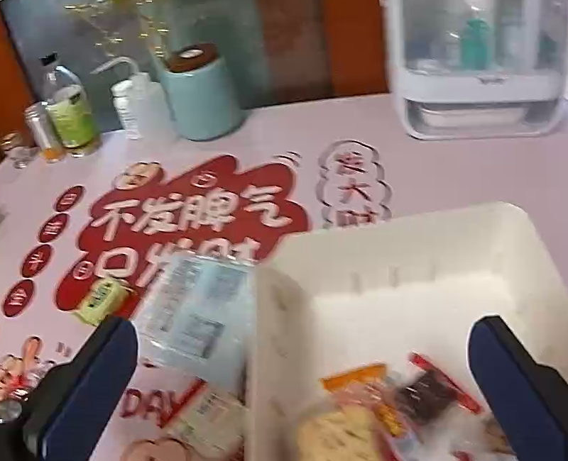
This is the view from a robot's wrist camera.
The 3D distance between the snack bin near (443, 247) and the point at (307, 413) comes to 19.6 centimetres.
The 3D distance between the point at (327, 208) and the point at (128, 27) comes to 49.0 centimetres.
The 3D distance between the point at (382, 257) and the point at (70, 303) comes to 36.5 centimetres.
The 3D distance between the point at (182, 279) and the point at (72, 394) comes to 35.9 centimetres.
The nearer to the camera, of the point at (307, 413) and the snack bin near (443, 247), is the point at (307, 413).
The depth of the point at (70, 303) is 47.8 centimetres.
